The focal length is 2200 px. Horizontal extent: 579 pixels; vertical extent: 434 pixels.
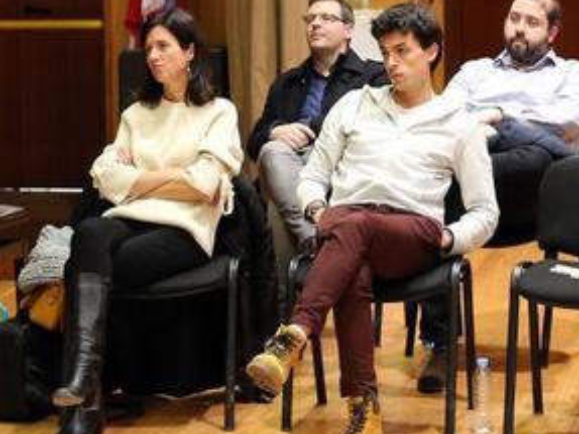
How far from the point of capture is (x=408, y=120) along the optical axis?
6.20 meters

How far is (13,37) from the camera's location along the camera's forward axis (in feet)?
32.9

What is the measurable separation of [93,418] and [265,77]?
9.15 ft

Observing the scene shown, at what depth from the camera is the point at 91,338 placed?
6.03 m

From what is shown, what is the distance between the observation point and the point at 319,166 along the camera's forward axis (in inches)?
249

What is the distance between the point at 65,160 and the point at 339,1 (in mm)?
3124

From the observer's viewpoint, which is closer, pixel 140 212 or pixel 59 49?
pixel 140 212

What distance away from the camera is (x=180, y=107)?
6.44 metres

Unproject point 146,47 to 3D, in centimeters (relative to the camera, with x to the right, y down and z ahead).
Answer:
(-42, -50, 647)

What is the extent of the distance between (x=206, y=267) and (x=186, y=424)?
456 millimetres

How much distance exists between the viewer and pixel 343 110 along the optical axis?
6.33 metres

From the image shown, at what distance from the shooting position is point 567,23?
33.1 feet

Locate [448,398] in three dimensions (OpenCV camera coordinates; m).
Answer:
(0.44, 0.50, 6.03)

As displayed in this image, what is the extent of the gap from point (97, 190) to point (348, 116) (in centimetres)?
79

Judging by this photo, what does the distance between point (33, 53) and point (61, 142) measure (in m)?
0.42

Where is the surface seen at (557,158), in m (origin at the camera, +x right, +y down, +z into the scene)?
(0.85, -0.18, 6.94)

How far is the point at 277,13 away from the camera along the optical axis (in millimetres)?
8682

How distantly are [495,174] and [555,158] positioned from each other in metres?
0.23

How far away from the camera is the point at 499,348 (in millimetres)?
7053
